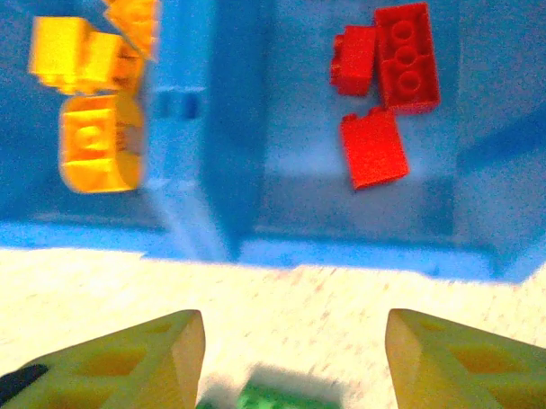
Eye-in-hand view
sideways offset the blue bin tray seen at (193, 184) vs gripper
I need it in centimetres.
About 3.7 cm left, I think.
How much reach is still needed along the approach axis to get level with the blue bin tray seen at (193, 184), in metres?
About 0.052 m along the axis.
